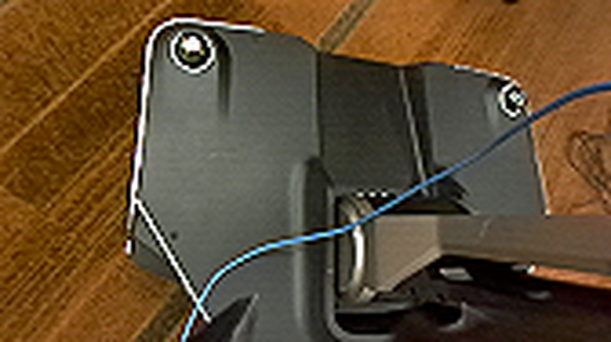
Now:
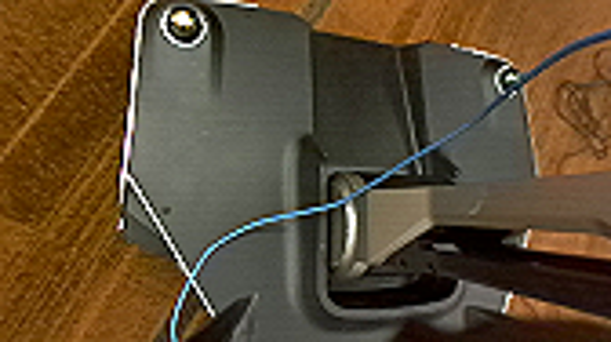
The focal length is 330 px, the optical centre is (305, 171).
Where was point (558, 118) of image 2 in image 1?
[569, 165]
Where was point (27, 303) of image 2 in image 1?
[17, 283]
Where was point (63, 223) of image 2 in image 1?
[67, 208]
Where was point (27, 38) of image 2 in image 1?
[62, 27]
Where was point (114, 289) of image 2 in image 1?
[105, 281]
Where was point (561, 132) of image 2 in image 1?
[571, 180]
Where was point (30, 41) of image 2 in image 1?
[66, 33]
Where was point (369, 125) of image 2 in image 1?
[378, 146]
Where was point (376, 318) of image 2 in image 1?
out of view
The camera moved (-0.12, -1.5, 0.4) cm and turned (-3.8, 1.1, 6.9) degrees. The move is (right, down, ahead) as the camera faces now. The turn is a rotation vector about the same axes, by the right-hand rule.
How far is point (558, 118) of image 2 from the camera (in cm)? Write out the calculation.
Same point in image 1: (569, 165)
Lens distortion: small
Without the rotation = (569, 165) rotated by (3.8, -1.1, -6.9) degrees = (557, 112)
Shift in y = 112 - 118 = -6 px, too small to triangulate
Estimated depth ~ 104.9 cm
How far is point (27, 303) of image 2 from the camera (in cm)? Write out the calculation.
Same point in image 1: (17, 283)
Lens distortion: small
Without the rotation = (17, 283) rotated by (3.8, -1.1, -6.9) degrees = (27, 294)
Shift in y = 294 - 303 = -9 px, too small to triangulate
Estimated depth ~ 57.9 cm
